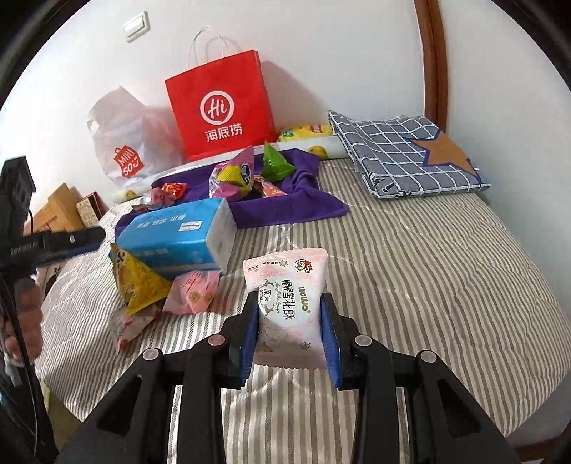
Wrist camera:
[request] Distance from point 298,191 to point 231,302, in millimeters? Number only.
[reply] 155
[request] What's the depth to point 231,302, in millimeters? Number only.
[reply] 201
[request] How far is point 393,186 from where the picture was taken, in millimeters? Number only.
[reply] 283
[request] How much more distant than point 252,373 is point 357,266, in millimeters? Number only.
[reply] 68
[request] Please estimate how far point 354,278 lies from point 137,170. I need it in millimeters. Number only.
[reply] 584
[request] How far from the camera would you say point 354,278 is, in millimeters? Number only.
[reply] 206
